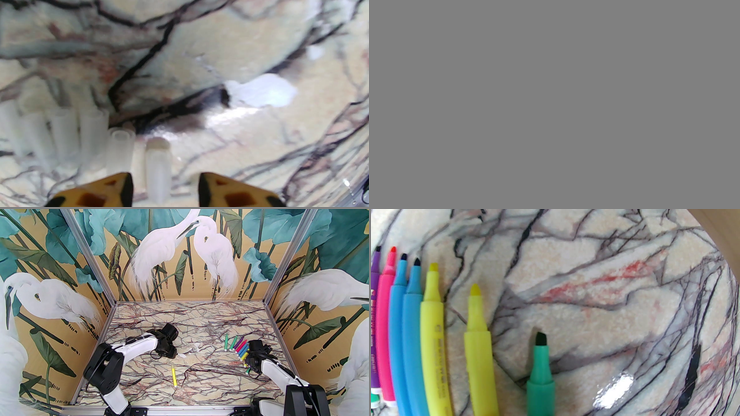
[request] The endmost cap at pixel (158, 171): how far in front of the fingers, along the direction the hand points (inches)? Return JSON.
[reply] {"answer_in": 0.8}
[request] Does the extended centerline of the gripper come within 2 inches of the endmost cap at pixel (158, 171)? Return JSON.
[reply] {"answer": true}
